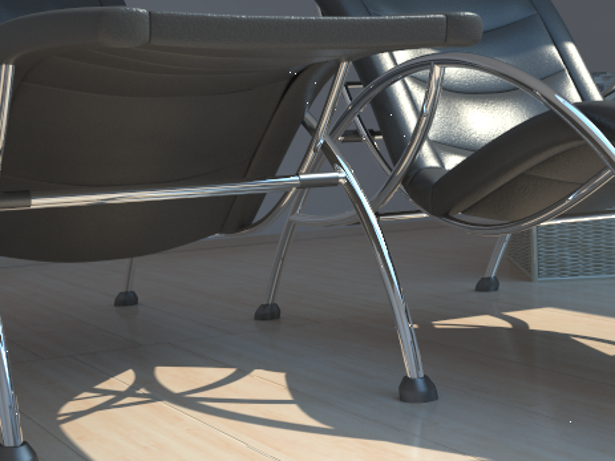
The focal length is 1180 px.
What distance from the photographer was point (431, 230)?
5955 mm

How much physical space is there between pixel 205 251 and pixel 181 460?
3528 millimetres

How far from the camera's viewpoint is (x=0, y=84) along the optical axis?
6.53 feet

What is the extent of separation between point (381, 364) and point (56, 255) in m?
0.74

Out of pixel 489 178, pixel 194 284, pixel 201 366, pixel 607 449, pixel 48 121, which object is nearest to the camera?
pixel 607 449

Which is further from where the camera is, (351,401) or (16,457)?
(351,401)

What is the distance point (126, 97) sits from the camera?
220cm

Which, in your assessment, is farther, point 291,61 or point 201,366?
point 201,366

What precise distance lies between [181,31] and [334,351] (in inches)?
51.3

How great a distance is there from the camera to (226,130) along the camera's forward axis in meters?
2.41

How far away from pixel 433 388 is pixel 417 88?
889mm

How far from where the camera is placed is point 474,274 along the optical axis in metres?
4.09

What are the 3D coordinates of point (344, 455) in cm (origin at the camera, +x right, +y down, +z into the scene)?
(6, 36, 187)

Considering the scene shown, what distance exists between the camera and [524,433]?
1.94 metres

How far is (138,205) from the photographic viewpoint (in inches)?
98.8

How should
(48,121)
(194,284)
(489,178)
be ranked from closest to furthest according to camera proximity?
(48,121), (489,178), (194,284)

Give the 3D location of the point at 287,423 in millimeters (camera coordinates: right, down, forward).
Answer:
(-35, 345, 2105)

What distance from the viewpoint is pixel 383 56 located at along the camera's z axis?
2836 millimetres

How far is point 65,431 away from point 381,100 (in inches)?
43.6

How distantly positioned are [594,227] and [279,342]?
4.44 ft

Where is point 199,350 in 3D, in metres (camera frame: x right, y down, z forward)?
(-0.26, 0.29, 2.89)

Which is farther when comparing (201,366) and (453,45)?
(201,366)

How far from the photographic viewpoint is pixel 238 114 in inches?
93.7
